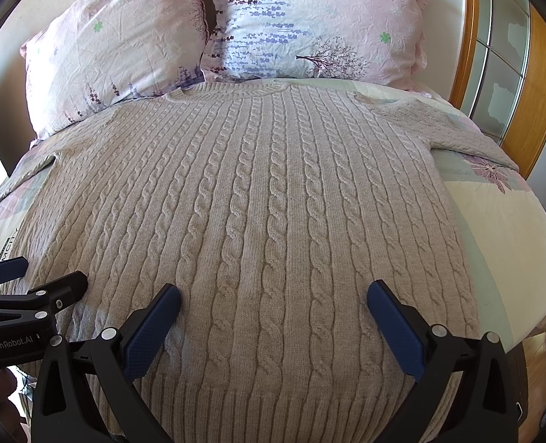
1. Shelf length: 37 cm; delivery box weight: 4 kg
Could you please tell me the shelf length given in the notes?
37 cm
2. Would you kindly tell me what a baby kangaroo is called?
A joey
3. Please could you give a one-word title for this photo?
Sweater
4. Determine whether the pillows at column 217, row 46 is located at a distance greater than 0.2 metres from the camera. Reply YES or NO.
YES
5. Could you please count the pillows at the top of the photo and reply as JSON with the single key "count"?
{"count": 2}
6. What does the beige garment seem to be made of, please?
Knitted yarn
